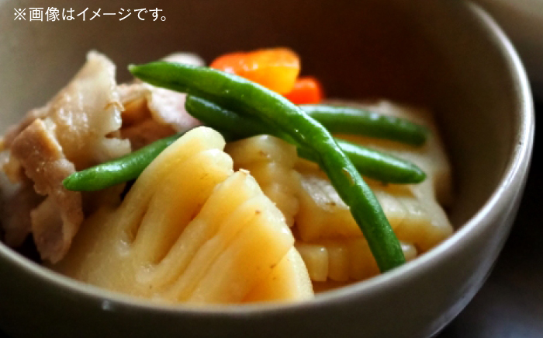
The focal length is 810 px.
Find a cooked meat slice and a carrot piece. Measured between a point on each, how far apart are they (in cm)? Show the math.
Cooked meat slice: at (50, 184), depth ≈ 18.6 cm
Carrot piece: at (263, 67), depth ≈ 22.5 cm
Difference across the image ≈ 5.8 cm
Depth difference = 22.5 − 18.6 = 3.9 cm
Total distance = √(difference across the image² + depth difference²) = √(5.8² + 3.9²) = 7.0 cm
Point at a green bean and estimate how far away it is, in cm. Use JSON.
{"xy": [299, 134], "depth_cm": 18.8}
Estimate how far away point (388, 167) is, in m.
0.20
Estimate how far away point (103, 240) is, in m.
0.18
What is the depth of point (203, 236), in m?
0.17
